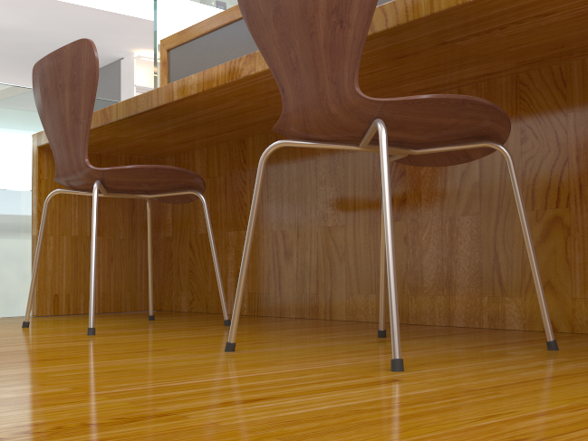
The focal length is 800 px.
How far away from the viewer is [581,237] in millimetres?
1588

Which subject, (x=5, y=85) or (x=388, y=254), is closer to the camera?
(x=388, y=254)

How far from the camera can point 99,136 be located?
2514 mm

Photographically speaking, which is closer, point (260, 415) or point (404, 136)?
point (260, 415)

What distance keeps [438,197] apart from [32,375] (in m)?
1.08

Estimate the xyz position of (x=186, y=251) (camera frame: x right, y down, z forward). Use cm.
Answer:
(-37, 11, 284)

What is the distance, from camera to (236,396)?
882mm

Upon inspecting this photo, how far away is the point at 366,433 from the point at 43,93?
5.51 ft

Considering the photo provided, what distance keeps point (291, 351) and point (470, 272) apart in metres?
0.62

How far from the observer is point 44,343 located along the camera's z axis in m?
1.63

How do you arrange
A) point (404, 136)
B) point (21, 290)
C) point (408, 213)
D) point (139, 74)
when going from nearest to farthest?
point (404, 136) < point (408, 213) < point (21, 290) < point (139, 74)

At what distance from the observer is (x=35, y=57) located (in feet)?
32.6

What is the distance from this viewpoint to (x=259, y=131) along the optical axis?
2.44 meters

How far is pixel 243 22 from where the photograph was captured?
2677mm

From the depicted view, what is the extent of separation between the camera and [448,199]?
6.15ft

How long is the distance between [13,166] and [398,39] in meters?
1.69

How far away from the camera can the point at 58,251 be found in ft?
9.01

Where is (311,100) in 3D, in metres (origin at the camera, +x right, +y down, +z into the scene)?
(0.03, -0.19, 1.28)

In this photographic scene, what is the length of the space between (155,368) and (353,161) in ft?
3.64

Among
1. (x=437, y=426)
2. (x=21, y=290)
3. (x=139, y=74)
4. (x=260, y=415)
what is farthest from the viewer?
(x=139, y=74)

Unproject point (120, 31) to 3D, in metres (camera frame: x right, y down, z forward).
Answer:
(-1.86, -2.04, 8.86)

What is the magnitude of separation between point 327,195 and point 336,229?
104 millimetres

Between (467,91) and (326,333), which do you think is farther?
(467,91)
